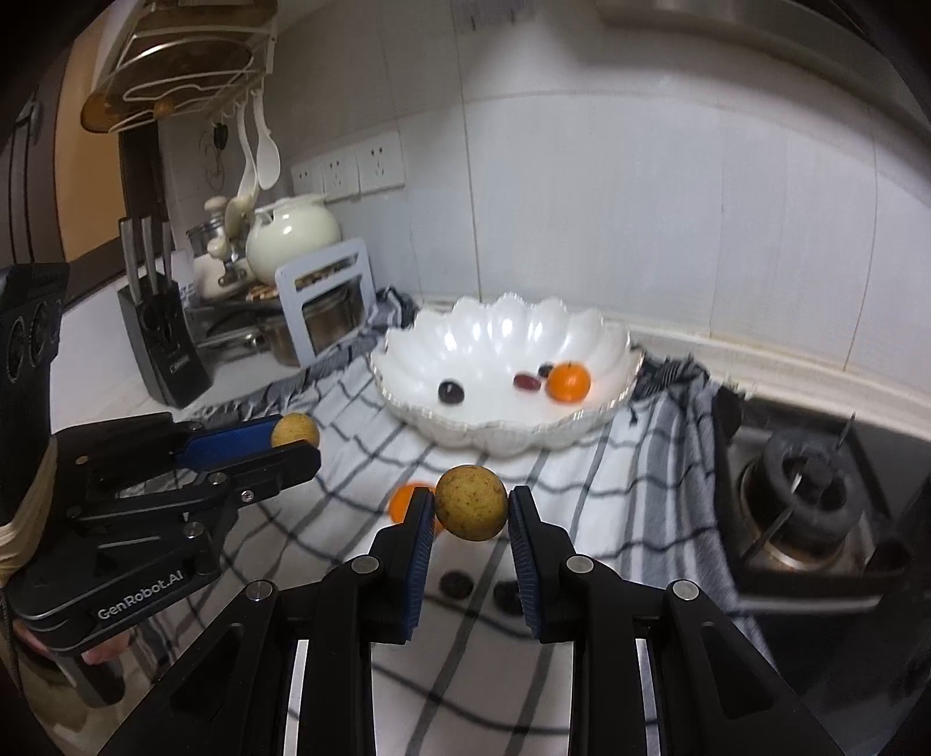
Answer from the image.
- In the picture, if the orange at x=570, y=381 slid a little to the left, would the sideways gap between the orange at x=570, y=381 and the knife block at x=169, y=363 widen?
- no
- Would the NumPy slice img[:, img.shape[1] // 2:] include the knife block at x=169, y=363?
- no
